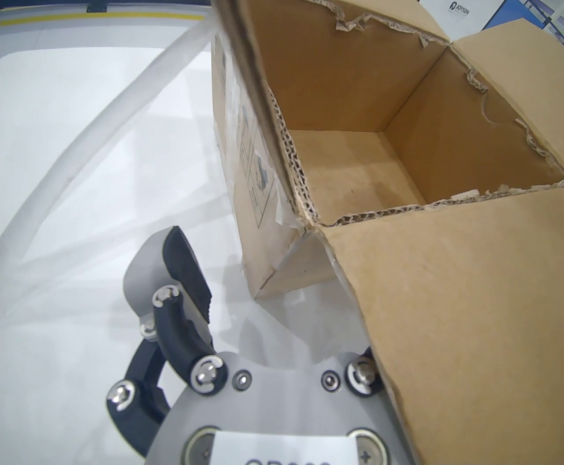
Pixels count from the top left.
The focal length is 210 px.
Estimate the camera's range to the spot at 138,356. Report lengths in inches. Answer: 3.0 inches.
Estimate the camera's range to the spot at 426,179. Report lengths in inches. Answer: 13.2 inches.
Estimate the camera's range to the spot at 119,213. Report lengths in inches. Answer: 8.4 inches.
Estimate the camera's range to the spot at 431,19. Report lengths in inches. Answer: 10.3 inches.
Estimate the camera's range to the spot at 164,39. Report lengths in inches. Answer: 53.1 inches.
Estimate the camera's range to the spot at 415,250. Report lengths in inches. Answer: 2.8 inches.
